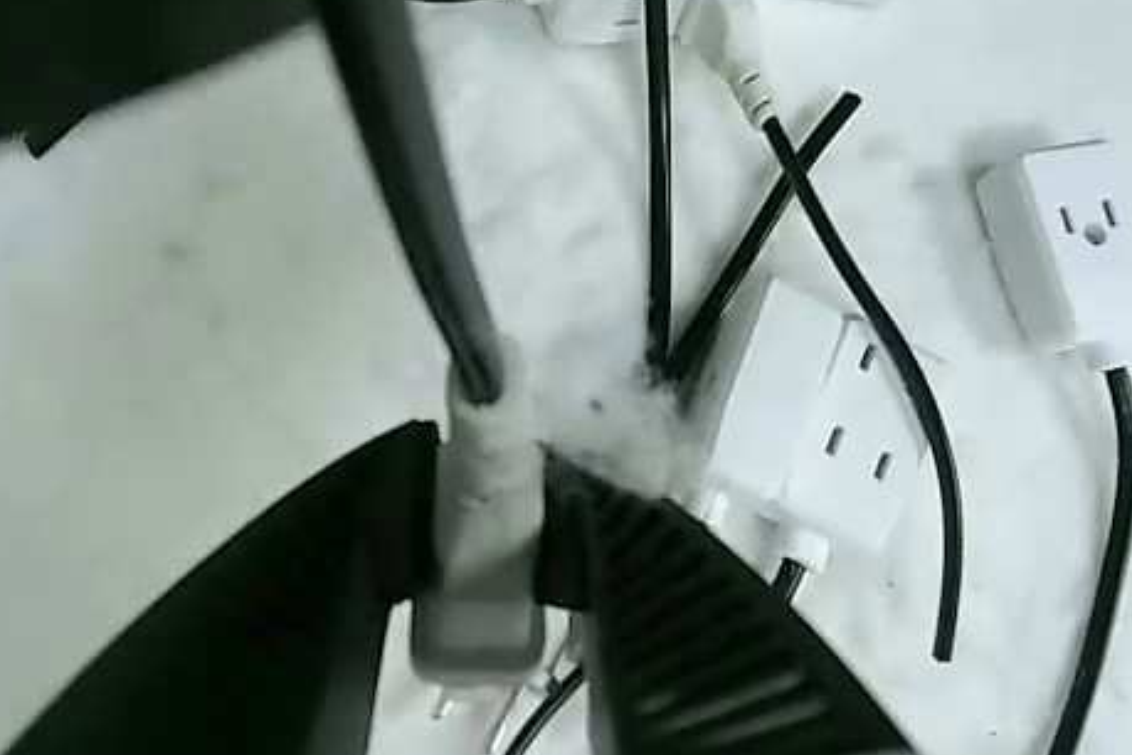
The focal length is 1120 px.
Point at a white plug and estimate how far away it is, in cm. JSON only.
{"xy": [1056, 208], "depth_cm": 27.4}
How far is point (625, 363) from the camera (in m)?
0.265
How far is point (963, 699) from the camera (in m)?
0.252
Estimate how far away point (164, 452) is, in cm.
24.3
